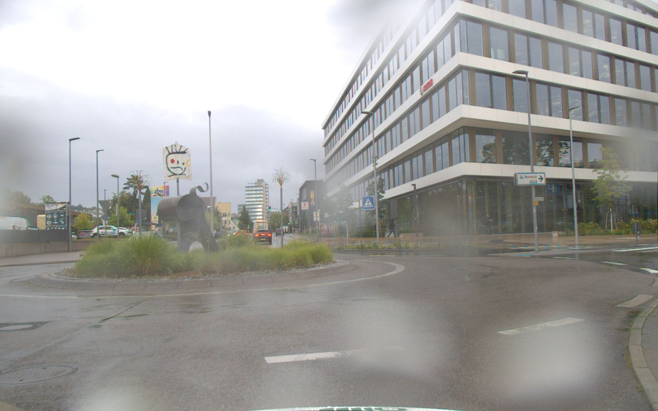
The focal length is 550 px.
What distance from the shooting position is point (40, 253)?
37.1 m

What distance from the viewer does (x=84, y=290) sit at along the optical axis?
43.9 ft

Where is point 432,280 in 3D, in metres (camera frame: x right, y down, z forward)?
(2.32, 1.77, 13.08)

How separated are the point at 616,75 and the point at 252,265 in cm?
5677

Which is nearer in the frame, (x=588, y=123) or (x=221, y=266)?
(x=221, y=266)

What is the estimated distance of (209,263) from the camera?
47.4ft

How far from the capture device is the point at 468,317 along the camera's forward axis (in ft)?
25.6

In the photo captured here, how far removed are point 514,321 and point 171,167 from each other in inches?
533

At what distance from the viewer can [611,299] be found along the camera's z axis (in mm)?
9354

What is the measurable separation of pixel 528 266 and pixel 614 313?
8.80 metres

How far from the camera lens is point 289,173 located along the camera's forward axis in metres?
17.9

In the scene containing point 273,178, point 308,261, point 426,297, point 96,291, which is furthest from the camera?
point 273,178

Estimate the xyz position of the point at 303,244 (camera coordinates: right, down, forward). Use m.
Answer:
(-1.07, 1.42, 19.30)

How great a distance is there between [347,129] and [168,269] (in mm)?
20582

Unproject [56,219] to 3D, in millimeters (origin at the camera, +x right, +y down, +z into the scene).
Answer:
(-21343, 1250, 42402)

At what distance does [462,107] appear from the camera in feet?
150

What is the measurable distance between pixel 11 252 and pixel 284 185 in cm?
2333

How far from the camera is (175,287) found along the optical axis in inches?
516

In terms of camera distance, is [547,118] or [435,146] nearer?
[547,118]

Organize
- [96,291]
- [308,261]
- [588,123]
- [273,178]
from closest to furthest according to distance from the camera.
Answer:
[96,291] < [308,261] < [273,178] < [588,123]

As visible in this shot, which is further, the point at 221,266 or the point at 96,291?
the point at 221,266

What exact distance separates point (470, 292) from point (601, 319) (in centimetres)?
347

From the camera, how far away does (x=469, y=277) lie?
13542 millimetres
